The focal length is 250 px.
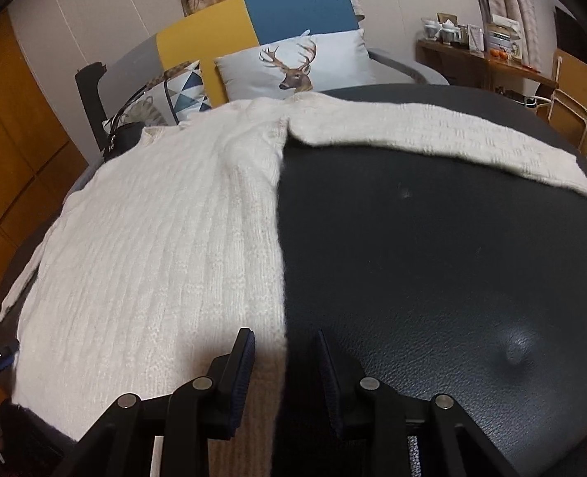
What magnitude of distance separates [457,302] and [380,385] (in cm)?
7.6

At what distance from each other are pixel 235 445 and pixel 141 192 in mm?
307

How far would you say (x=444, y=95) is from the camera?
1.021 feet

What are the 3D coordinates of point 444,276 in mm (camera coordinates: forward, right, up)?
(127, 87, -19)

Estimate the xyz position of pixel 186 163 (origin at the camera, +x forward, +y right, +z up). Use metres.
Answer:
(0.298, -0.136, 0.099)

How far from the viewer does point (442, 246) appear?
14.0cm

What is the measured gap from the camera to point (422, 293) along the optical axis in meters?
0.124

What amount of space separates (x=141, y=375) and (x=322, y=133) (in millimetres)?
272

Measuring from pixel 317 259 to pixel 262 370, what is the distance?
7.4 cm

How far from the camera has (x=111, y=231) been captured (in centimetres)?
24.6

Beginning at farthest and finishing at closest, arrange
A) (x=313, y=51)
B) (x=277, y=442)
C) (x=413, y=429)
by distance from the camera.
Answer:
(x=313, y=51) → (x=277, y=442) → (x=413, y=429)

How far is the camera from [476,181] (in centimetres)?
17.1

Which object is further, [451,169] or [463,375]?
[451,169]

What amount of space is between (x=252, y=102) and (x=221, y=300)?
0.352m

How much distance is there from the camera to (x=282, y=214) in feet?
0.636

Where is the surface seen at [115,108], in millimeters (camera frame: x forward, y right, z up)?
(812, -765, 604)

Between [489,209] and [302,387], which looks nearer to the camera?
[302,387]

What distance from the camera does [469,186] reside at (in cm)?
16.9

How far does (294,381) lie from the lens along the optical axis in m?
0.107

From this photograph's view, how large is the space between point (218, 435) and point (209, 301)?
0.096 meters

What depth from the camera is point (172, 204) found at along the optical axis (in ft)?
0.780

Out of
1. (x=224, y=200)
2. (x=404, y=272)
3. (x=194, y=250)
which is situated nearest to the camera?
(x=404, y=272)

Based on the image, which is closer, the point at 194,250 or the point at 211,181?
the point at 194,250
